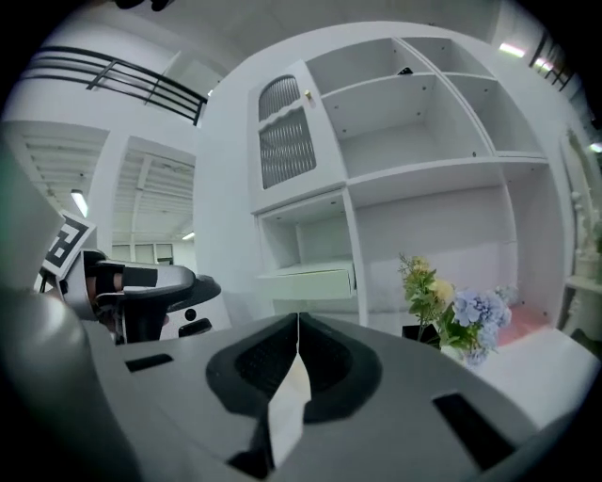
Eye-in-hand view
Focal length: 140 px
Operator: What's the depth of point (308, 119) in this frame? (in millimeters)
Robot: 331 mm
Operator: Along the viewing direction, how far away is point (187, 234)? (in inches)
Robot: 146.8 in
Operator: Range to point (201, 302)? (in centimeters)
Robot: 53.8 cm
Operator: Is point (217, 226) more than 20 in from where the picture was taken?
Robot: yes
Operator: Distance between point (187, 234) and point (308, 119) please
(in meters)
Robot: 4.896 m
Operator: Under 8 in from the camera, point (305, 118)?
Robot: no
